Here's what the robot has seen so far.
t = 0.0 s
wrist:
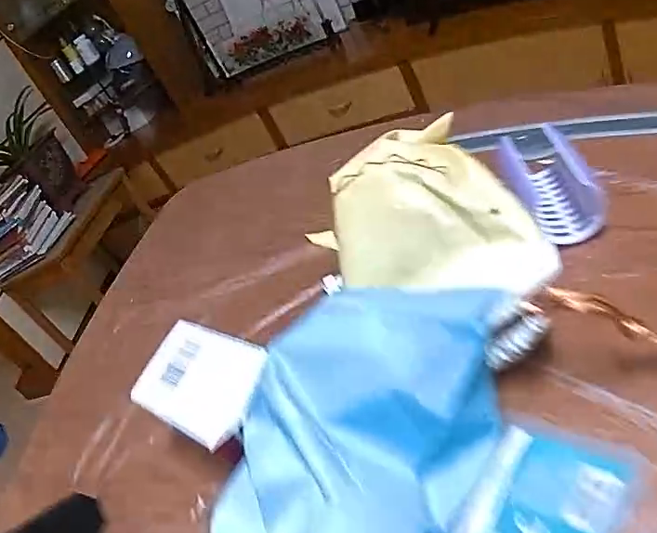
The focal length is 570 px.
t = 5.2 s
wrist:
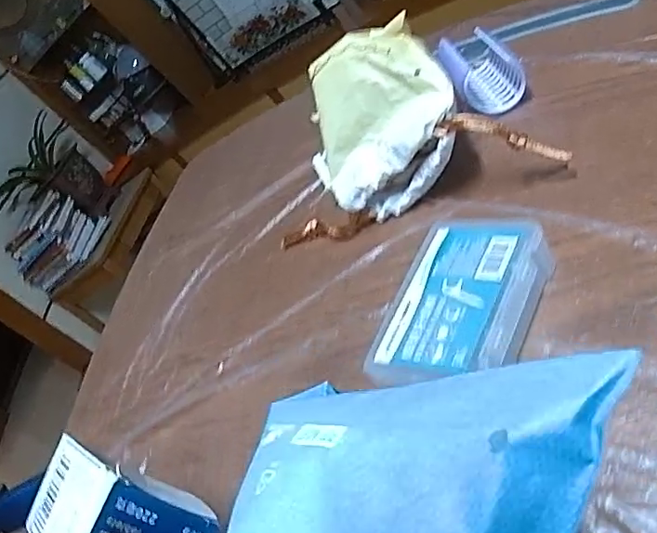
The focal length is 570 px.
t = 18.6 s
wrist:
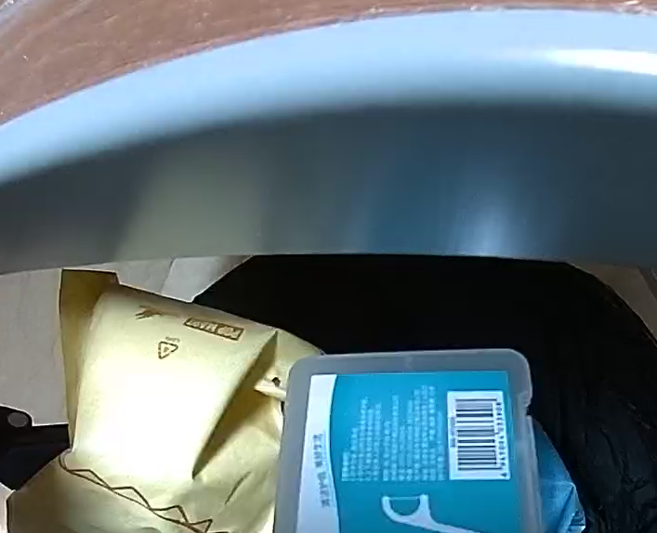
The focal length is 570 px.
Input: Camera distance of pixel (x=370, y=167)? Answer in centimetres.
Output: 7.2 cm
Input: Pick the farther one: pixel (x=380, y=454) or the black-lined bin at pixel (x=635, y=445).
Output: The black-lined bin at pixel (x=635, y=445)
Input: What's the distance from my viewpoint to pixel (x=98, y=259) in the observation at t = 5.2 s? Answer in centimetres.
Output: 179.1 cm
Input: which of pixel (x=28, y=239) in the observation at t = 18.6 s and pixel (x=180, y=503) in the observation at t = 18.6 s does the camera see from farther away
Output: Pixel (x=180, y=503) in the observation at t = 18.6 s
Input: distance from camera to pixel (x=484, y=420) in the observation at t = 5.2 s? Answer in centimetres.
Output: 8.7 cm
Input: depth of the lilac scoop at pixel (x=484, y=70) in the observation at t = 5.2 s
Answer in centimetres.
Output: 32.3 cm
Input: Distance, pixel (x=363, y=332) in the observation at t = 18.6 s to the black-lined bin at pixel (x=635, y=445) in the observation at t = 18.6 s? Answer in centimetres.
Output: 10.0 cm
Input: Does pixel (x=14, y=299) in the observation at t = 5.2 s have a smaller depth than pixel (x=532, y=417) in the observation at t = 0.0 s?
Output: No
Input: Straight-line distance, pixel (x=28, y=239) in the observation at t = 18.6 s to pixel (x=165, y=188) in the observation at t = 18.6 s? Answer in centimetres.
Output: 4.6 cm
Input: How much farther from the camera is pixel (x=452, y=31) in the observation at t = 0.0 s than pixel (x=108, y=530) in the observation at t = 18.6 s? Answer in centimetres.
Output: 143.7 cm
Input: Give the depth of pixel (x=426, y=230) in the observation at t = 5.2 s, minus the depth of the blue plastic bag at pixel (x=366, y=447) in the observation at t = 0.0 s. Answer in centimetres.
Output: 12.3 cm
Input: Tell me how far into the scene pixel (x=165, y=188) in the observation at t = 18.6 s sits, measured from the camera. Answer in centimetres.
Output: 8.6 cm
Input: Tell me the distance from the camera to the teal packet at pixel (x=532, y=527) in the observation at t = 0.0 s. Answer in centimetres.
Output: 15.0 cm
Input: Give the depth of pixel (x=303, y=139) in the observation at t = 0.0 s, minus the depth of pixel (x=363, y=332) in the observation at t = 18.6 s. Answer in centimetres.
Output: 162.8 cm
